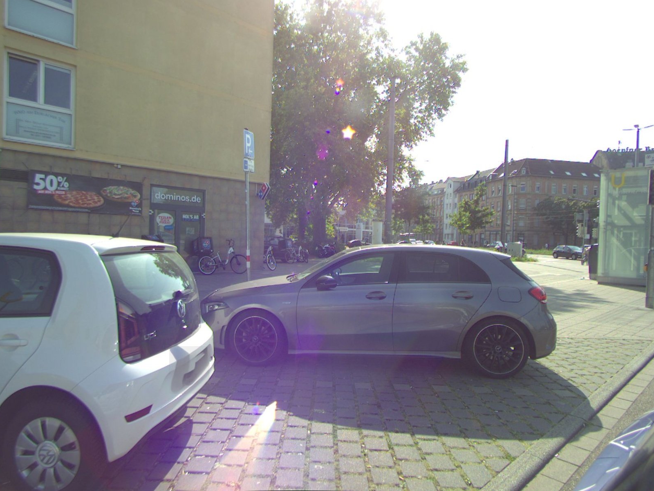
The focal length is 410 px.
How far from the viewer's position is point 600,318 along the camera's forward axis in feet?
28.0

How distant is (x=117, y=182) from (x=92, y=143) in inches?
49.5

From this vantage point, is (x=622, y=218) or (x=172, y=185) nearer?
(x=172, y=185)

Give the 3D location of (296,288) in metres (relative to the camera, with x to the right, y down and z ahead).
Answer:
(-0.37, 0.49, 4.77)

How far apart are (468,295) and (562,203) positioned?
3414 inches

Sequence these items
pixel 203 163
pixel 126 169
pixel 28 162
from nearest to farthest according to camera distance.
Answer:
pixel 28 162 → pixel 126 169 → pixel 203 163

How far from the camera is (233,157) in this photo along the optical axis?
14.4 metres

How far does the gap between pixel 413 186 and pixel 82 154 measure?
63.2 feet

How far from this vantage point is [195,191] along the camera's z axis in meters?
13.5

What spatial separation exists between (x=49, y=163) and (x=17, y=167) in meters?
0.74

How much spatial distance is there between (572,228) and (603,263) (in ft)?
247

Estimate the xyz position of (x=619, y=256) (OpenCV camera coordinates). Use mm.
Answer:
(10803, 387, 15945)

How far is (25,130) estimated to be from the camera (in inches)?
399

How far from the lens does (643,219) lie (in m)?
15.5

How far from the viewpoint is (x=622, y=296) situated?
1217cm

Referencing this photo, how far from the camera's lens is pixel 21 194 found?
10013 millimetres

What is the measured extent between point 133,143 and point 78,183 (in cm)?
196

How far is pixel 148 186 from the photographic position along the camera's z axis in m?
12.4

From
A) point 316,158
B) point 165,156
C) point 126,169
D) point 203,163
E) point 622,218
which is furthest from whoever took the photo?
point 316,158

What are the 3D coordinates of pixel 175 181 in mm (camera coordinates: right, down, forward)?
(-5011, -2036, 13021)

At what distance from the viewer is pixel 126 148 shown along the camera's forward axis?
11793 mm

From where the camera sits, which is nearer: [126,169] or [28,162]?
[28,162]

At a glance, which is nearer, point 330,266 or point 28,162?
point 330,266
